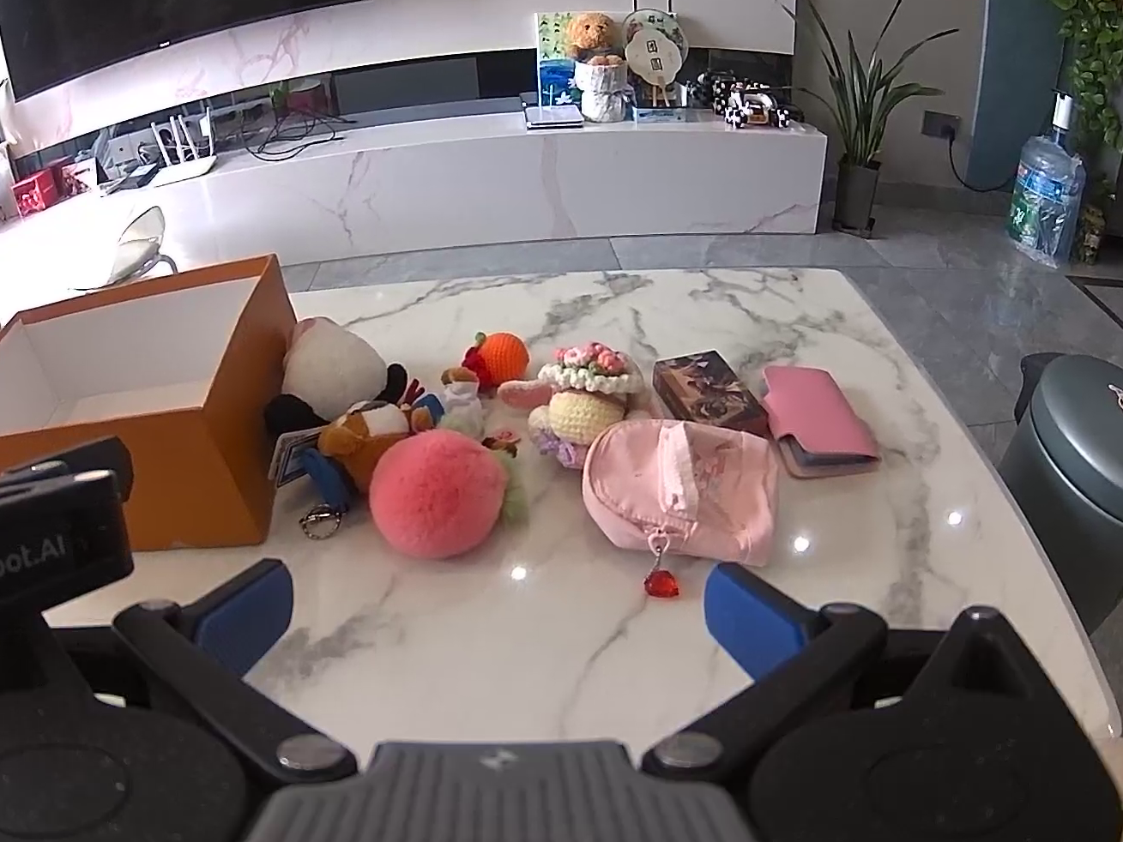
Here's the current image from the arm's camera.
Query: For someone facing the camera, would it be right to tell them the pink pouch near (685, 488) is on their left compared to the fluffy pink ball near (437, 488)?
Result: yes
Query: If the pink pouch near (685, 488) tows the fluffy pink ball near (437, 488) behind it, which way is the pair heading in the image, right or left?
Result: right
